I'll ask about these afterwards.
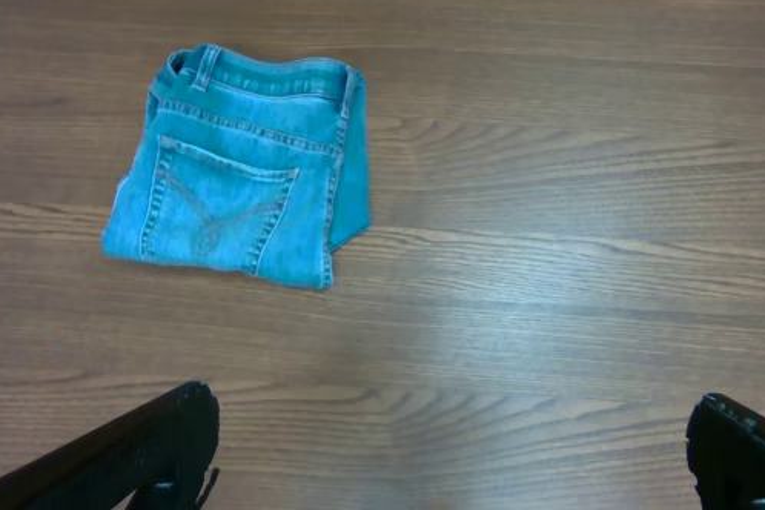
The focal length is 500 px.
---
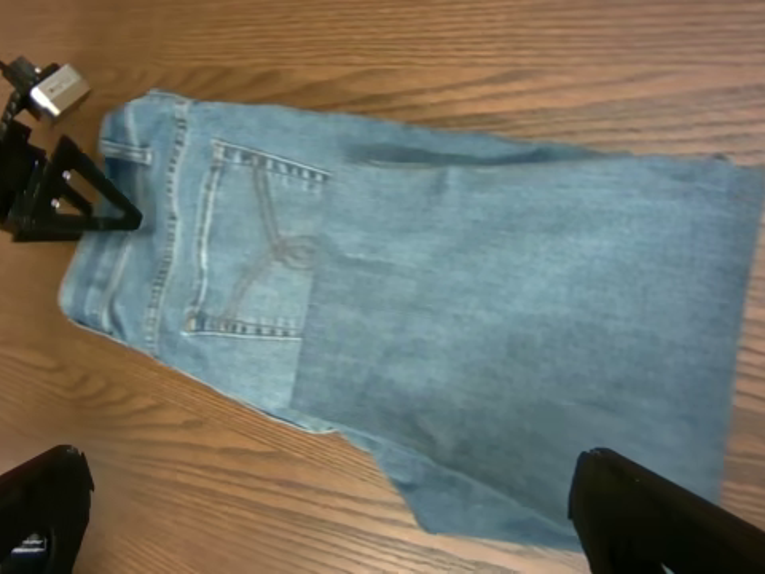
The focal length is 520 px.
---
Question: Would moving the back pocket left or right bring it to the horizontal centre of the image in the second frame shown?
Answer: right

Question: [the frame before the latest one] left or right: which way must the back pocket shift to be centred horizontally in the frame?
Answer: right

